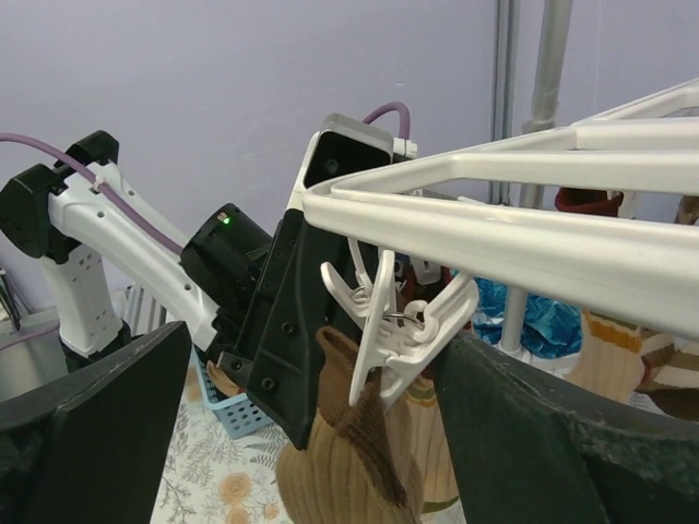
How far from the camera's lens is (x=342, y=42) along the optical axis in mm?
800

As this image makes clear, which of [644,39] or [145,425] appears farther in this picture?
[644,39]

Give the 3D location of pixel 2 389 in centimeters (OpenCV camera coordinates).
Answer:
(-58.8, 21.6, 74.6)

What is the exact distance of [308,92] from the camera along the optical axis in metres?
0.830

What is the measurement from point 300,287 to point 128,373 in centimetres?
13.0

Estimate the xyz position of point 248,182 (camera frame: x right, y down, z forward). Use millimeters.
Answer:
(-194, -151, 893)

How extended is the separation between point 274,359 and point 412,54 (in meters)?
0.757

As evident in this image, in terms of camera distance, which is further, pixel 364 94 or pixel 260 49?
pixel 364 94

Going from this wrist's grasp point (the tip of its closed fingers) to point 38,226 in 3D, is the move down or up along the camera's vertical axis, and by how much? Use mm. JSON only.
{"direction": "up", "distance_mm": 52}

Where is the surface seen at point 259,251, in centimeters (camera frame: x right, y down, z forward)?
(-6.3, -0.7, 32.6)

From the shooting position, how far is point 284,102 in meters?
0.829

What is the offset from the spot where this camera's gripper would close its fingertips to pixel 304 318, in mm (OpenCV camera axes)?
(-7, 6, 65)

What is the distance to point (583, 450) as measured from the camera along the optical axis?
6.6cm

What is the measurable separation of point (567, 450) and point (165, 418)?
0.094 meters

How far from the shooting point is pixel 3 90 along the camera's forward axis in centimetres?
70.7

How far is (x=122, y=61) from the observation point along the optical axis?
73.1 centimetres

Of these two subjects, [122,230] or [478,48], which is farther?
[478,48]

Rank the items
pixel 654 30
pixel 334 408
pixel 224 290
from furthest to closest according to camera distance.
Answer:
pixel 654 30 > pixel 224 290 > pixel 334 408

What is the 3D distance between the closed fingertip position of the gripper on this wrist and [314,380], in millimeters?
53

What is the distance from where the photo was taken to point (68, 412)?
0.237 feet

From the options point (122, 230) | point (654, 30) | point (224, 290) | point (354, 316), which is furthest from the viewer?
point (654, 30)

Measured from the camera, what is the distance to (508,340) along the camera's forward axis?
2.034ft

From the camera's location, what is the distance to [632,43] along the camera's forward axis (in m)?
0.615

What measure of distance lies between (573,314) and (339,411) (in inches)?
21.97

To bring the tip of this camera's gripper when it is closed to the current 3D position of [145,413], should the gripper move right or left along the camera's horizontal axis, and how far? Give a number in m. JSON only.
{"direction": "left", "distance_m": 0.034}

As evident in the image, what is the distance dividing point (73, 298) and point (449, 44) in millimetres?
728

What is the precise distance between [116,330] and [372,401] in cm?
55.0
